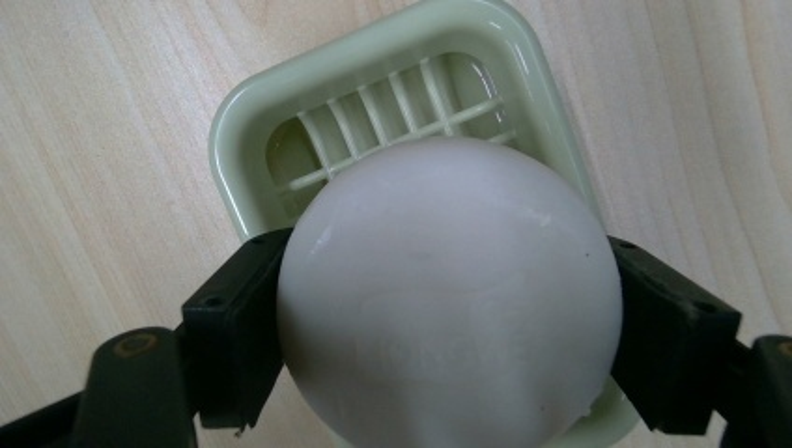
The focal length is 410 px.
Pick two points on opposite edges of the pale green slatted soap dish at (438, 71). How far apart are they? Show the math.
Actual size ~ 8.2 cm
Opposite edges: (212, 129), (558, 101)
Size in the image = sqrt((558 - 212)**2 + (129 - 101)**2) = 347 px
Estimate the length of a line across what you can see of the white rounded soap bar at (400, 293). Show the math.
Actual size ~ 6.1 cm
Opposite edges: (279, 293), (619, 293)
Size in the image = 619 - 279 = 340 px
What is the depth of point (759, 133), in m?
0.122
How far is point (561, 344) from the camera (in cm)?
6.8
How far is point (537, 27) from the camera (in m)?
0.121
